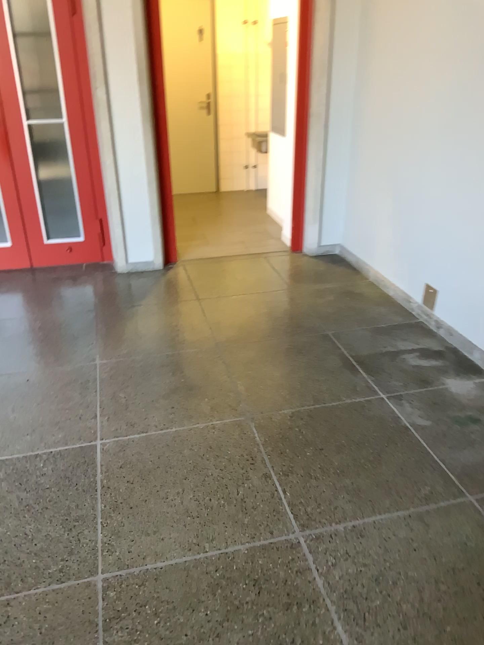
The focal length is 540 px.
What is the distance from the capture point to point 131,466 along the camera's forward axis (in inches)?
85.9

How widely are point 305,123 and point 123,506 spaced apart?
10.3 ft

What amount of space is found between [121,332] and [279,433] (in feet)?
4.31

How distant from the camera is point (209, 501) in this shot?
201 cm

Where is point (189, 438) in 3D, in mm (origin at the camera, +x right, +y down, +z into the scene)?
(-227, 537, 2342)

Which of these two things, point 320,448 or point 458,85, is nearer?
point 320,448

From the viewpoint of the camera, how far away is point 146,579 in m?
1.70

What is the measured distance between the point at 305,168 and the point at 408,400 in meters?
2.28

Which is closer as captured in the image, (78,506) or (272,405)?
(78,506)

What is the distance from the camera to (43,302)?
3656 mm

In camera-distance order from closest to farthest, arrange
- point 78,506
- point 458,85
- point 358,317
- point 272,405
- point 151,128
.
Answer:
point 78,506 < point 272,405 < point 458,85 < point 358,317 < point 151,128

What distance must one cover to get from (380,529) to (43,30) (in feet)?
12.1

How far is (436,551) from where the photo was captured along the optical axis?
1.79 m

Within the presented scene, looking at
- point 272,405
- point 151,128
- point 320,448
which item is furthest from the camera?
point 151,128

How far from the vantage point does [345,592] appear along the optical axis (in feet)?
5.45

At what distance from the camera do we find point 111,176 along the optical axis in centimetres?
393

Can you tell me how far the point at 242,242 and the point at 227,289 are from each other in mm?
1044

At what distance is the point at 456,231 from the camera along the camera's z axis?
2938 mm

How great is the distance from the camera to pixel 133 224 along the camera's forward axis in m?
4.04

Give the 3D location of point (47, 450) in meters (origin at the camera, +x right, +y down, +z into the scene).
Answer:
(-0.82, 0.57, 2.27)

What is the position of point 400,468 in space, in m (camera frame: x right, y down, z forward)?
(0.64, 0.61, 2.14)

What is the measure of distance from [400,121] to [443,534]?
249 cm

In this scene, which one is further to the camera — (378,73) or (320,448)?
(378,73)
